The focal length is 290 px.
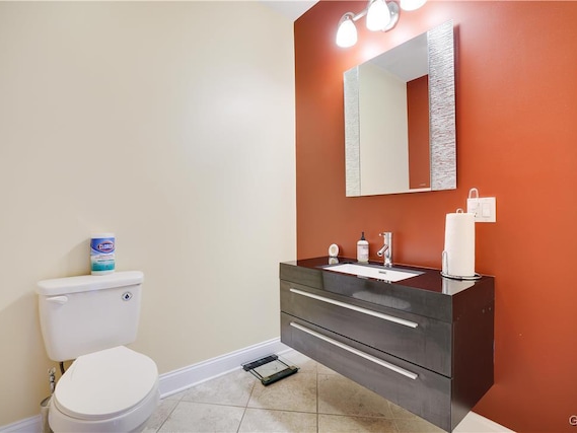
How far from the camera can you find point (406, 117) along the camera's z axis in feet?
5.60

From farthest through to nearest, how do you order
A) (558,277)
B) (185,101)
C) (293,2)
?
(293,2) > (185,101) > (558,277)

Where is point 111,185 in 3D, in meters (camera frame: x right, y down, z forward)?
(-0.99, -0.17, 1.58)

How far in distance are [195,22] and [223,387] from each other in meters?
2.36

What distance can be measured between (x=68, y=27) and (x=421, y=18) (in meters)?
1.89

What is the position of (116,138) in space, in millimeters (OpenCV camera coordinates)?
(-965, -436, 1589)

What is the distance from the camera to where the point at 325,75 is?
2208 millimetres

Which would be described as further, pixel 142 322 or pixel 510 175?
pixel 142 322

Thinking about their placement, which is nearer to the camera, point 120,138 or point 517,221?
point 517,221

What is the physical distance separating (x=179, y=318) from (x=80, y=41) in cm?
165

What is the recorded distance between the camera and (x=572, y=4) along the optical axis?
1.17m

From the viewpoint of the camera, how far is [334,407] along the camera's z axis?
1.66m

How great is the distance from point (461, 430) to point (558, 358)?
0.58 meters

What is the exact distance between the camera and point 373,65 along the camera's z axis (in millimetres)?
1862

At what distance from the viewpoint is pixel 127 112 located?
1.63 metres

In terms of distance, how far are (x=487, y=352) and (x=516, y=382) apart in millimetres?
187

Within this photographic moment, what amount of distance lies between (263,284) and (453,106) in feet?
5.49

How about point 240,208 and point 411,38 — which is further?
point 240,208

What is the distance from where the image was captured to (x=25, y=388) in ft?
4.45

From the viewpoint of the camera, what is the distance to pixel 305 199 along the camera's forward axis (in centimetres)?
240

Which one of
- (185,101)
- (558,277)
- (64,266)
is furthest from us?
(185,101)

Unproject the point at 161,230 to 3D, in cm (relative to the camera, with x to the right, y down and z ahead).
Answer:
(-78, 9, 175)

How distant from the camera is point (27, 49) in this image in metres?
1.36
